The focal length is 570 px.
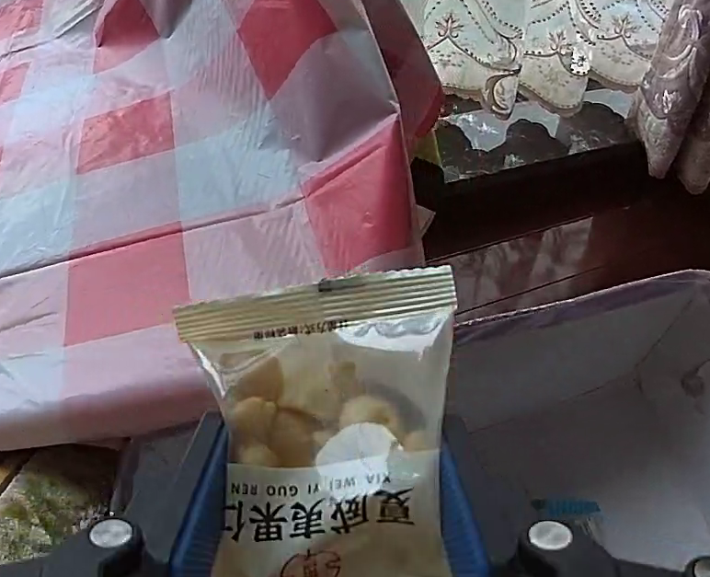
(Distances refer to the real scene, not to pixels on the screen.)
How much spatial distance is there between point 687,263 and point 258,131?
104.3cm

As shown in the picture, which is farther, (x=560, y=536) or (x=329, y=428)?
(x=329, y=428)

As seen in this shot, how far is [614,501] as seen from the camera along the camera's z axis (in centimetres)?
29.3

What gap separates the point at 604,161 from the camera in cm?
105.7

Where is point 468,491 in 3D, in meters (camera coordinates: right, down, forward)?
(0.020, 0.035, 0.092)

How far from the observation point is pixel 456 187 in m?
1.031

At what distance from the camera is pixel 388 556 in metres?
0.105

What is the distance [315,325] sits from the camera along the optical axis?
127 mm

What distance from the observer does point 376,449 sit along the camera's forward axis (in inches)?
4.37

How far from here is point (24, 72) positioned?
0.347 m

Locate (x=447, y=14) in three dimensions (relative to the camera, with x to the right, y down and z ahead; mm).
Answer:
(163, -472, 891)

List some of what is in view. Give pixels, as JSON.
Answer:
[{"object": "see-through macadamia nut packet", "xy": [329, 446]}]

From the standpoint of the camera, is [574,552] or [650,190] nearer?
[574,552]

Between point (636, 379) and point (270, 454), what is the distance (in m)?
0.301

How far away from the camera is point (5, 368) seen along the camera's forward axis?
7.91 inches

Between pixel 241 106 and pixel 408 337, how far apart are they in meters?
0.203

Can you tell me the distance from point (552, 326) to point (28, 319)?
0.235 metres

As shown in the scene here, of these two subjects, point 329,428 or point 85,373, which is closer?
point 329,428
